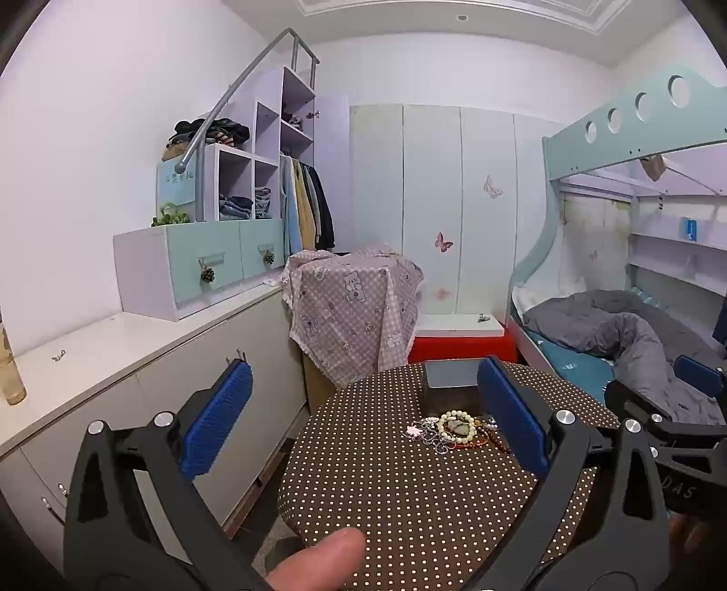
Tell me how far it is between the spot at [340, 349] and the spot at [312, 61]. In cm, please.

195.1

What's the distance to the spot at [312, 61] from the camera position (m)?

1.556

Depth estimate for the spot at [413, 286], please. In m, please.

1.639

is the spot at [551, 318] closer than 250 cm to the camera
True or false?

true

